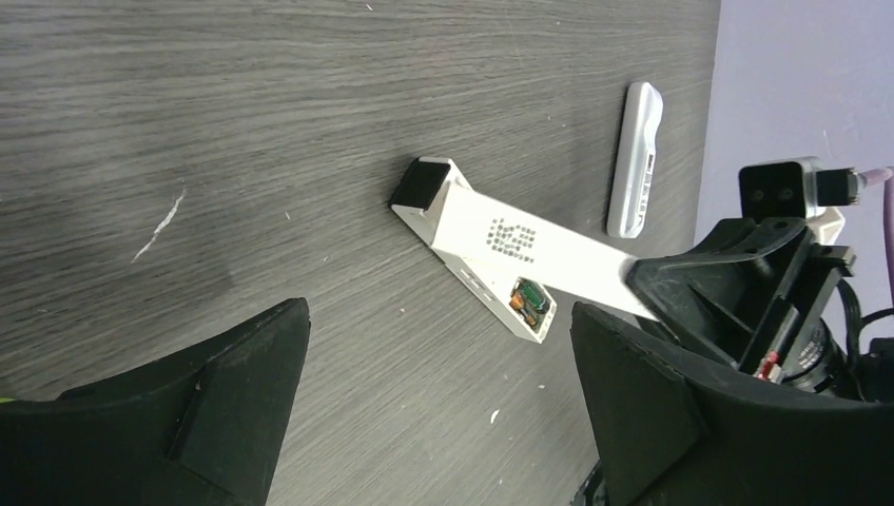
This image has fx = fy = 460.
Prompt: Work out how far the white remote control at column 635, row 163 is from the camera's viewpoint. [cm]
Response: about 38.6 cm

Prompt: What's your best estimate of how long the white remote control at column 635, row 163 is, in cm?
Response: about 13.0 cm

